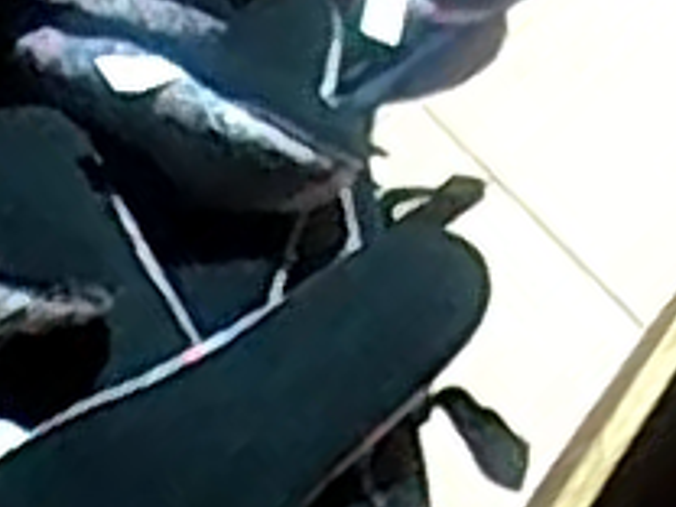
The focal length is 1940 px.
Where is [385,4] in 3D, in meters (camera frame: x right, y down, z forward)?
(0.024, -0.128, 0.998)

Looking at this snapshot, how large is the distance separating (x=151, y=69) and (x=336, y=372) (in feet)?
0.531

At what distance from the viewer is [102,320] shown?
0.773 metres

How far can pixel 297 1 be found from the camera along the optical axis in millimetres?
992

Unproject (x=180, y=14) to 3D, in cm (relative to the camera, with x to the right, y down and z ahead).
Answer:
(-7.8, -11.9, 96.4)

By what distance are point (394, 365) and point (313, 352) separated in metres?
0.031

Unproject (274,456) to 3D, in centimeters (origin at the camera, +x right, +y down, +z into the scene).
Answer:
(-2.3, 7.4, 71.9)

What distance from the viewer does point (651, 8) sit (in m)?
1.121

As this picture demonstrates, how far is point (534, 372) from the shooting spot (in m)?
1.012

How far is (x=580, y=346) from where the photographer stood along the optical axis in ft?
3.280

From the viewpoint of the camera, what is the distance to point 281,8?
992 millimetres

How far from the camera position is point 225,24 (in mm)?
982

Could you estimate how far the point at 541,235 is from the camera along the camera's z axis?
1013 millimetres

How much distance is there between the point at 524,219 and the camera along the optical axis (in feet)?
3.334
